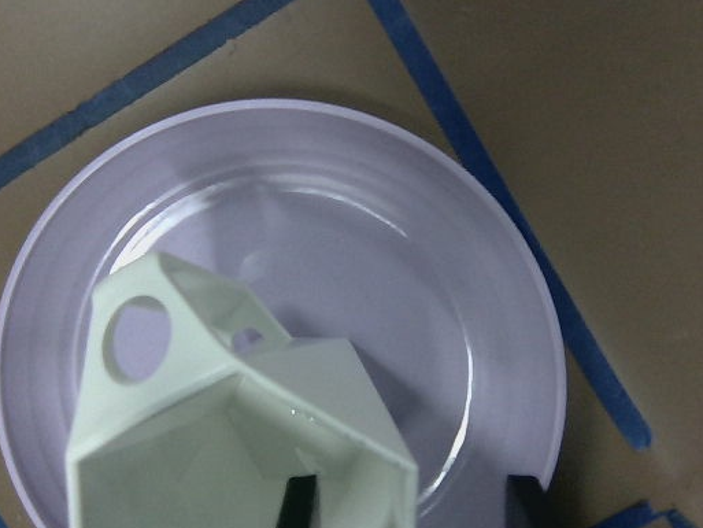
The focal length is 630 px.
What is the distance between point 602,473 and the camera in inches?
9.42

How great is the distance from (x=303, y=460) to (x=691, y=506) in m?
0.150

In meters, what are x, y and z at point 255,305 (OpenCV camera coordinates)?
(-0.035, 0.015, 0.234)

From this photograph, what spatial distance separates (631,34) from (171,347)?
7.49 inches

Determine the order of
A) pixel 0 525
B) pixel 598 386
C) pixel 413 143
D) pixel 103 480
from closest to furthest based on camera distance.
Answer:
1. pixel 103 480
2. pixel 413 143
3. pixel 598 386
4. pixel 0 525

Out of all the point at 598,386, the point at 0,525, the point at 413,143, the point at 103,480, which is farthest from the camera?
the point at 0,525

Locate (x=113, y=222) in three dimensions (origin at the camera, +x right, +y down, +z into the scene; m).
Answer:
(-0.086, -0.015, 0.232)

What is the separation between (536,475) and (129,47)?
0.212 metres

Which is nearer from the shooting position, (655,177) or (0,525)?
(655,177)

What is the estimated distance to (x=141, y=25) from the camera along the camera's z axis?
0.768ft

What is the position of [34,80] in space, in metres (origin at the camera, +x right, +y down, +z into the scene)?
(-0.117, -0.068, 0.238)

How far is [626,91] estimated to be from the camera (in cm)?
22.5

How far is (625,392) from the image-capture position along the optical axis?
0.236 meters

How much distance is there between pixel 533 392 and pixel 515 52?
12.2 cm

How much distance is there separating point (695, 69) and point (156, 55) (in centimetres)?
19.4

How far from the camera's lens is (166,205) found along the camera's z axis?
0.233 meters

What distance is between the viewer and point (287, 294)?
23.7 centimetres

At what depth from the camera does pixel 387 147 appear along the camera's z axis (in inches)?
8.58

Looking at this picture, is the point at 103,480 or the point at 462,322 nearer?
the point at 103,480

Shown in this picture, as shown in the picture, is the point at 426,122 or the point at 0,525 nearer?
the point at 426,122

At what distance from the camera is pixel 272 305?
0.237 meters

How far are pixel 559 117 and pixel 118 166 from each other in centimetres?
15.7

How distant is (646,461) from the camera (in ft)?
0.780
